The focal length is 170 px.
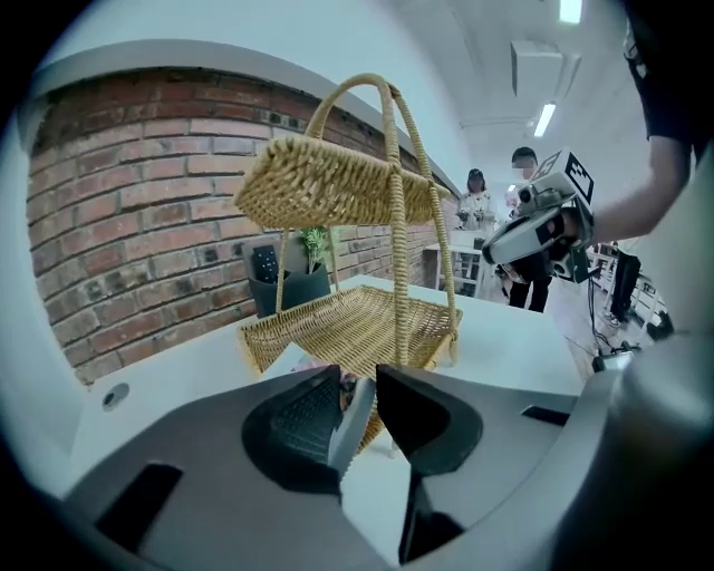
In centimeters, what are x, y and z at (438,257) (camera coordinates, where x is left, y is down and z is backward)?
(-70.4, -24.2, -138.4)

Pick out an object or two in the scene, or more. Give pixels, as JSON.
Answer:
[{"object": "thin white packet", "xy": [355, 414]}]

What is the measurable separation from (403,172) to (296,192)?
0.075 metres

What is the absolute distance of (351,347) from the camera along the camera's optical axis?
0.229 meters

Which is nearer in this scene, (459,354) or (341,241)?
(459,354)

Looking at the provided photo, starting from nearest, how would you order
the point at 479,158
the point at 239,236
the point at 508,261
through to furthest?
the point at 508,261
the point at 239,236
the point at 479,158

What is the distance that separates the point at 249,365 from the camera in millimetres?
144

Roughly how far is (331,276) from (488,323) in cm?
55.2

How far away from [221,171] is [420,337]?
0.588 meters

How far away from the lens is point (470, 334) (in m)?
0.264

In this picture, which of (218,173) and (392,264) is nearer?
(218,173)

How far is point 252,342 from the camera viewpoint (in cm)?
20.1

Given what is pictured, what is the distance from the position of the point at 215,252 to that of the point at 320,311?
331mm

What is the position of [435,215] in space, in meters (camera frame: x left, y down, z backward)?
(-0.070, -0.062, -0.138)

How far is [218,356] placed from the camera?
222 millimetres

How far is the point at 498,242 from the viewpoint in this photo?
150 millimetres

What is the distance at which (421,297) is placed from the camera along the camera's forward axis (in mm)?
421

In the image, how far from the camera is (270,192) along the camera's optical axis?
3.31 inches
